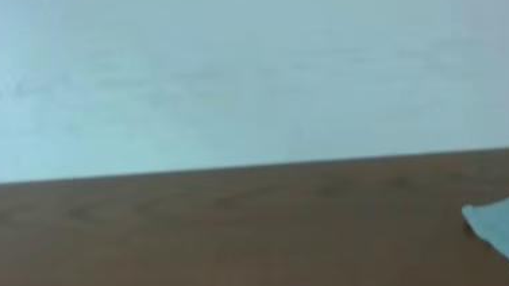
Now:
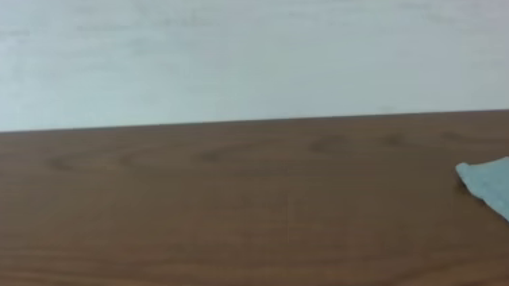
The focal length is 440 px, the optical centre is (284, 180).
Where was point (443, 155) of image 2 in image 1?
[449, 196]
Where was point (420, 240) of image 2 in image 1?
[429, 285]
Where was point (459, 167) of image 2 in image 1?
[465, 210]
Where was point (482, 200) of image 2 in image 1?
[489, 243]
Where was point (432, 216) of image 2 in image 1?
[440, 260]
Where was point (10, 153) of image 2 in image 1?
[31, 202]
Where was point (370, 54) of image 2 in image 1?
[374, 99]
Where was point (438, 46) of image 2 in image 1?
[439, 90]
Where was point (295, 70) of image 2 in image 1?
[302, 116]
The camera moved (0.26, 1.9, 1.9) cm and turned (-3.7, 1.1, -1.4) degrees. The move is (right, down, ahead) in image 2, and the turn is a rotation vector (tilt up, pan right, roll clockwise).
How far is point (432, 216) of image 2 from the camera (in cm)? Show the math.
Match in image 1: (440, 260)
Lens distortion: small
Without the rotation = (440, 260) rotated by (3.7, -1.1, 1.4) degrees = (427, 234)
Parallax in y = 234 - 216 = 18 px
Pixels from centre = 234 - 180 = 54 px
Depth = (focal length · move down - pixels from centre · move ahead) / parallax = (440 · 1.9 - 54 · 1.9) / 18 = (836 - 102.6) / 18 = 733.4 / 18 = 40.7 cm
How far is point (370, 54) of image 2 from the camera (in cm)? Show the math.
Match in image 1: (374, 99)
Lens distortion: small
Without the rotation = (374, 99) rotated by (3.7, -1.1, 1.4) degrees = (369, 72)
Parallax in y = 72 - 54 = 18 px
Pixels from centre = 72 - 180 = -108 px
Depth = (focal length · move down - pixels from centre · move ahead) / parallax = (440 · 1.9 - (-108) · 1.9) / 18 = (836 - (-205.2)) / 18 = 1041.2 / 18 = 57.8 cm
